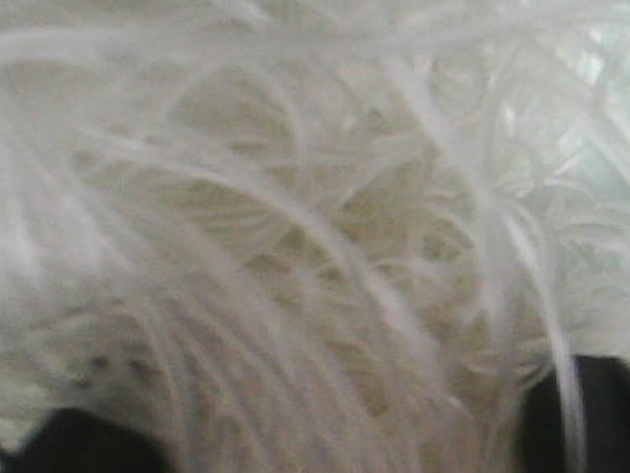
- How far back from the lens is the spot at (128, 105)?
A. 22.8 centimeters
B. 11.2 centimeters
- B
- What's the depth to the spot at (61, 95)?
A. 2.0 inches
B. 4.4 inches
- B
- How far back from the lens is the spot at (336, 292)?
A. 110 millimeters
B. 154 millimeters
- A
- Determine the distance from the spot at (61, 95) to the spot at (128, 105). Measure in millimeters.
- 9 millimeters
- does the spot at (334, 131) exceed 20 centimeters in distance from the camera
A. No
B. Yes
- A
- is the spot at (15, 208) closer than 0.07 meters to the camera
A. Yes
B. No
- B
